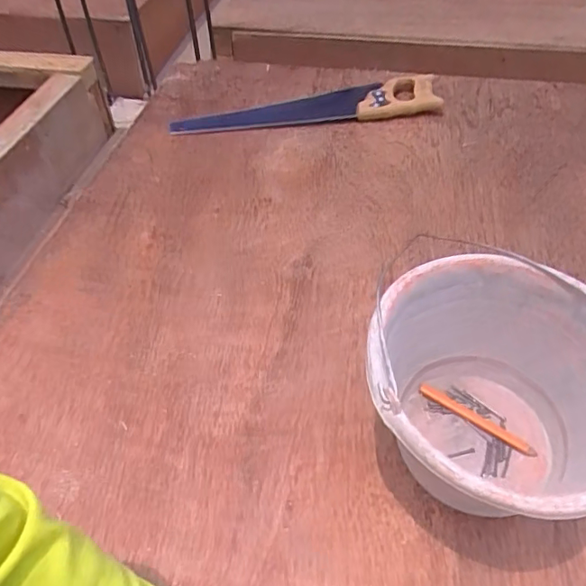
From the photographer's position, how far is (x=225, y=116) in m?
0.998

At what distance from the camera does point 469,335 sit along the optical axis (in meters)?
0.576

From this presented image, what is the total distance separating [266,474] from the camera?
54.8cm

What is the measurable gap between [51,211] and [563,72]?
4.189ft

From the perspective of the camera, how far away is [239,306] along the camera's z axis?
70.4 centimetres

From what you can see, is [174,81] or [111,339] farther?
[174,81]

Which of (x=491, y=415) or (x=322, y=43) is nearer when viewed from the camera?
(x=491, y=415)

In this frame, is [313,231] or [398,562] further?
[313,231]

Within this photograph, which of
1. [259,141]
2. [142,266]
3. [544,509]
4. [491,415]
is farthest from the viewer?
[259,141]

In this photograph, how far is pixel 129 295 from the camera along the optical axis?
70.7 cm

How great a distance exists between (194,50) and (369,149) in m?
0.921

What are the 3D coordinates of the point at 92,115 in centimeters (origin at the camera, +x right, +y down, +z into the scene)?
(-46.5, -41.1, 121.4)

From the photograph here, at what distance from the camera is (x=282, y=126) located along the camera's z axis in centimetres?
100.4

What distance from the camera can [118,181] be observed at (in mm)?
883

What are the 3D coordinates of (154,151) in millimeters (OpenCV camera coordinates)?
(-259, -264, 981)

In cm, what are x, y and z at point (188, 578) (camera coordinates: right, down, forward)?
(-9.6, 26.2, 48.6)

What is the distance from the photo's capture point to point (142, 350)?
65.4 centimetres

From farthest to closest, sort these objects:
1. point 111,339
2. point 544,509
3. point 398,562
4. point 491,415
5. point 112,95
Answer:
point 112,95, point 111,339, point 491,415, point 398,562, point 544,509

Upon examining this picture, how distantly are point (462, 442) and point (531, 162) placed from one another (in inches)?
23.33

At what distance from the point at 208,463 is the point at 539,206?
2.166 feet

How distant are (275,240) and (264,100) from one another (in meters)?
0.428

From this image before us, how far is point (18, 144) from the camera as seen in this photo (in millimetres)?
993

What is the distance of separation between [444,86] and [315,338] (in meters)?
0.757
